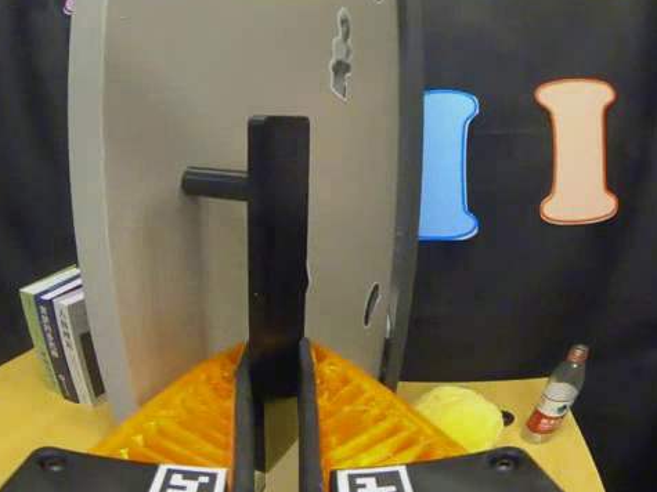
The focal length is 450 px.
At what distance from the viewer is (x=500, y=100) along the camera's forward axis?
2.523 ft

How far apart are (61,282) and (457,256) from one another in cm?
75.2

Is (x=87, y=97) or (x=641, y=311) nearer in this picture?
(x=87, y=97)

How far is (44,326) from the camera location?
654 millimetres

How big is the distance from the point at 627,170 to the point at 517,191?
0.245 metres

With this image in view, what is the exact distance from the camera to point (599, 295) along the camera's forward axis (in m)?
0.845

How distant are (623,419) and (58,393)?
121.2cm

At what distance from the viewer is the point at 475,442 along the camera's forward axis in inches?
23.20

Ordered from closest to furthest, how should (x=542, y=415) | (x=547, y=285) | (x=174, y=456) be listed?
(x=174, y=456) → (x=542, y=415) → (x=547, y=285)

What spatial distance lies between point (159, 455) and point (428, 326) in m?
0.910

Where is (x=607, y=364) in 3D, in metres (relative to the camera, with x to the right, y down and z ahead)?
(0.621, 0.333, 0.846)

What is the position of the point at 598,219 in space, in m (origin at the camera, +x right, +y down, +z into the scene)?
(0.548, -0.037, 0.806)

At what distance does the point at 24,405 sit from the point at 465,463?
87.3cm

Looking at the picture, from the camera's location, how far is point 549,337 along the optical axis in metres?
0.908

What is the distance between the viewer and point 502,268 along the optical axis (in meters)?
0.883

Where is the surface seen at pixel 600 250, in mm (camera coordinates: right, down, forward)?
(563, 38, 822)

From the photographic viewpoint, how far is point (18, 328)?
0.927 meters

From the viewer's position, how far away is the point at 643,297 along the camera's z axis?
0.784 m

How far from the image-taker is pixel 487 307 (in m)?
0.917

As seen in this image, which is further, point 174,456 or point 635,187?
point 635,187

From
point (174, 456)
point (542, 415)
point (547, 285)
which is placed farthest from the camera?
point (547, 285)

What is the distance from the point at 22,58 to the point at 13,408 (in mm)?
843
